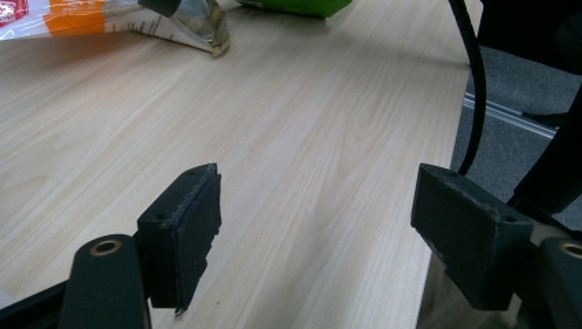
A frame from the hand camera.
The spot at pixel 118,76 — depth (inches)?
9.6 in

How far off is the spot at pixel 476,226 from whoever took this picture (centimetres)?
7.2 cm

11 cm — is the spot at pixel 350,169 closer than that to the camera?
no

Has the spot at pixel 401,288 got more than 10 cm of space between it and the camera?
yes

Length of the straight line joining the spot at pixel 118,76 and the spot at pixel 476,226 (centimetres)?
26.9 cm

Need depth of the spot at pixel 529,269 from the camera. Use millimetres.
66 mm

